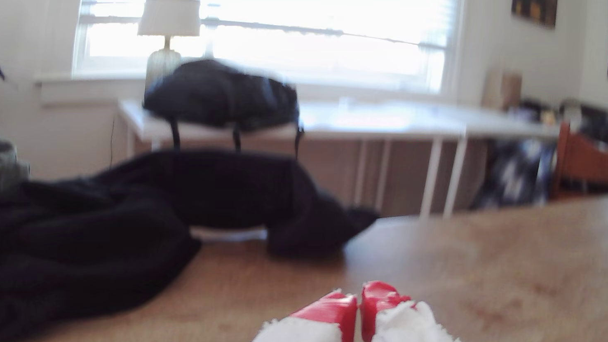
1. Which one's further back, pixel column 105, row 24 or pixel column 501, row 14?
Pixel column 501, row 14.
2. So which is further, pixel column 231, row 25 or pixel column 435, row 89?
Pixel column 435, row 89.
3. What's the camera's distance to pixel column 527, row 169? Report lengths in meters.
2.03m.
